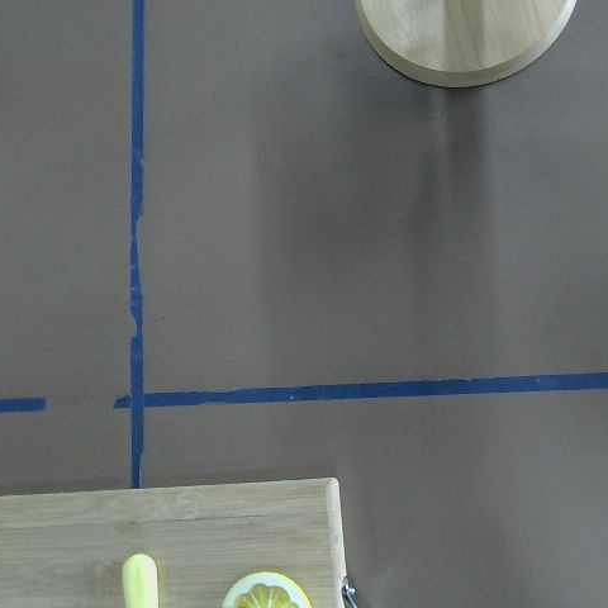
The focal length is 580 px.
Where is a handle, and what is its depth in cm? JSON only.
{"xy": [139, 573], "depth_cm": 37.7}
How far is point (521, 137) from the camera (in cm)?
39.2
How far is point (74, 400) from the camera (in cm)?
42.5
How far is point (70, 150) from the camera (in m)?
0.445
